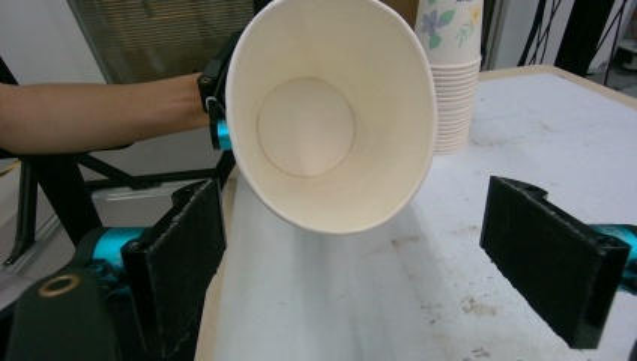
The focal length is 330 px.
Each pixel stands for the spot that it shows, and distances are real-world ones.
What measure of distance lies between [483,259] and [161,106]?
34.4 cm

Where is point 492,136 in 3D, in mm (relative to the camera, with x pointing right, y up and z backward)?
(207, 52, -388)

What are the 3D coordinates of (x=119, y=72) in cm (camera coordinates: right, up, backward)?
(-125.3, 67.6, -204.6)

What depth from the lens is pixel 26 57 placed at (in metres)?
1.828

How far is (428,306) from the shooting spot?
0.219 metres

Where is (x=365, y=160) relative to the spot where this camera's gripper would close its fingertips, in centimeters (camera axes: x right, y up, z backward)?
(1.5, 1.6, -5.0)

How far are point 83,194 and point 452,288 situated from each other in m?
0.515

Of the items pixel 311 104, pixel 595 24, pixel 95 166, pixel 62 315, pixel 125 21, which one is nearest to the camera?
pixel 62 315

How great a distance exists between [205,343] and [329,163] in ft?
0.482

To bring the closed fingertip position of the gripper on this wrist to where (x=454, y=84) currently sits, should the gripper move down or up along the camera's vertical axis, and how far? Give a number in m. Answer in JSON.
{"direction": "up", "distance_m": 0.100}

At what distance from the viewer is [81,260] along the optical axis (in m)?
0.072

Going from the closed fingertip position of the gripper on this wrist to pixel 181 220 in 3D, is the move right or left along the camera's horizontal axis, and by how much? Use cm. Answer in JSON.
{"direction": "left", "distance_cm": 4.0}

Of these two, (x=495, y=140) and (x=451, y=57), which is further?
(x=495, y=140)

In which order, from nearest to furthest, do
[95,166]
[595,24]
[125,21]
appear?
[595,24] < [95,166] < [125,21]

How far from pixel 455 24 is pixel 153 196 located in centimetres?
124.9

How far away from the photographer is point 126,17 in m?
1.840

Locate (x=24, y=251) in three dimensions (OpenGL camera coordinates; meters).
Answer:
(-1.025, -0.251, -1.134)

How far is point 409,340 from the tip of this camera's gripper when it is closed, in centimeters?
13.7

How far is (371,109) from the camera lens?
0.157 meters

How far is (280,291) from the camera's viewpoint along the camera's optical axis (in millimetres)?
240

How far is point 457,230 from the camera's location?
0.271 m

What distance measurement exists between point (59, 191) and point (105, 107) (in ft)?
0.645

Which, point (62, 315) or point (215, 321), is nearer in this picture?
point (62, 315)

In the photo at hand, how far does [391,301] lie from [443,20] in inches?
9.55

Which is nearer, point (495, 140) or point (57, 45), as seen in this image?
point (495, 140)

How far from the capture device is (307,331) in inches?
8.39

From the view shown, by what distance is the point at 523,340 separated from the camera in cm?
19.5
